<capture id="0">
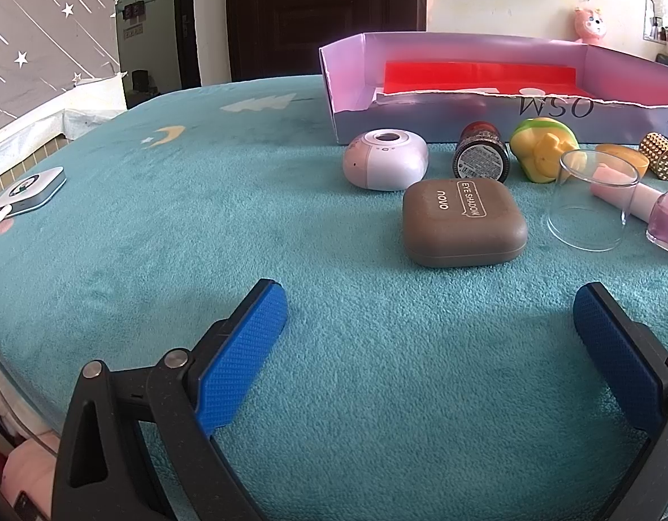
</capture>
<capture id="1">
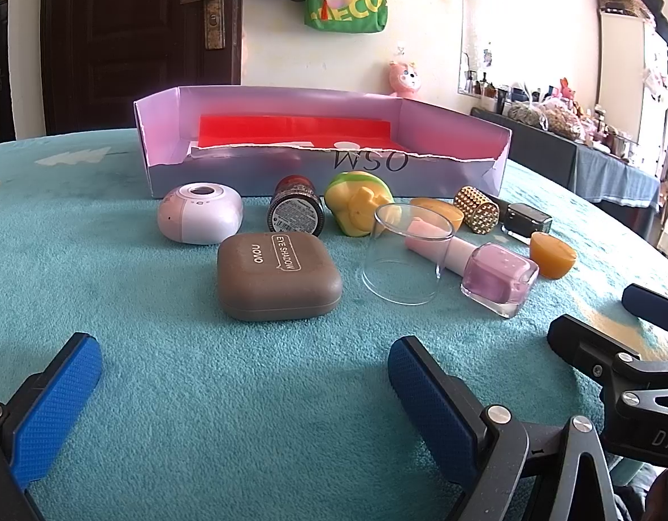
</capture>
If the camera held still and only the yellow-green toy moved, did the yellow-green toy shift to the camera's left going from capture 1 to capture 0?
no
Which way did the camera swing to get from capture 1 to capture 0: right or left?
left
